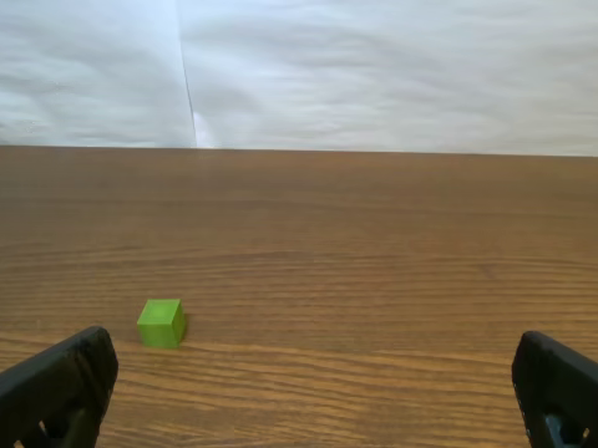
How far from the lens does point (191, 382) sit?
291 mm

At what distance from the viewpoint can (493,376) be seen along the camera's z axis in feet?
0.94

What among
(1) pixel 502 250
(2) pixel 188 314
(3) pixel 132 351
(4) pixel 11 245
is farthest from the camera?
(4) pixel 11 245

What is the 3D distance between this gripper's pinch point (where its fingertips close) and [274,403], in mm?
198

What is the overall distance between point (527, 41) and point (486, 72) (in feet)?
0.20

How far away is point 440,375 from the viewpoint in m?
0.29

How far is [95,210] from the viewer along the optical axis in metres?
0.50

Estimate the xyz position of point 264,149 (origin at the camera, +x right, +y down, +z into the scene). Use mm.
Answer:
(-53, -117, 647)

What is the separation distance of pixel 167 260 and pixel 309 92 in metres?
0.32

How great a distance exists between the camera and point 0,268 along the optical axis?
41.3 cm

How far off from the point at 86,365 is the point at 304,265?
1.044 ft

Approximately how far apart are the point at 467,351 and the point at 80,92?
0.64 meters

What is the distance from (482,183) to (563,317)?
0.809 feet

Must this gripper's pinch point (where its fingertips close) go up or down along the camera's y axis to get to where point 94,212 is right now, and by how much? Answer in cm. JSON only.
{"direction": "up", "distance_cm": 4.6}

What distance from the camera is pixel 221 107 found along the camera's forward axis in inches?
24.31

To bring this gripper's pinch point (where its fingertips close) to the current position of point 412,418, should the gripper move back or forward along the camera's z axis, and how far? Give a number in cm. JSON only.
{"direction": "forward", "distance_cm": 16.2}

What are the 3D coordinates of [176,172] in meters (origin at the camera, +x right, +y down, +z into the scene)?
(-0.174, -0.074, 0.588)

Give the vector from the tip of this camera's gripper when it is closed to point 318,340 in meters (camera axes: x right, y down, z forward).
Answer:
(0.012, 0.060, 0.222)

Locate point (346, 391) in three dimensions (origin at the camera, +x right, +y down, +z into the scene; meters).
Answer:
(0.034, 0.116, 0.280)

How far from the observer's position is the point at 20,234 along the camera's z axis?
1.514 feet

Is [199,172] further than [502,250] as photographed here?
Yes

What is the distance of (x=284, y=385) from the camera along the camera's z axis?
28.6 centimetres

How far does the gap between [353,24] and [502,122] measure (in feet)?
0.85

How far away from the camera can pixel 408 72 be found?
562 mm

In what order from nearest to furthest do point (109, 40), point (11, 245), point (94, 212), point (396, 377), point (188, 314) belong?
1. point (396, 377)
2. point (188, 314)
3. point (11, 245)
4. point (94, 212)
5. point (109, 40)

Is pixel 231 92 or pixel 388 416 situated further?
pixel 231 92

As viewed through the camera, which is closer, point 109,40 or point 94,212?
point 94,212
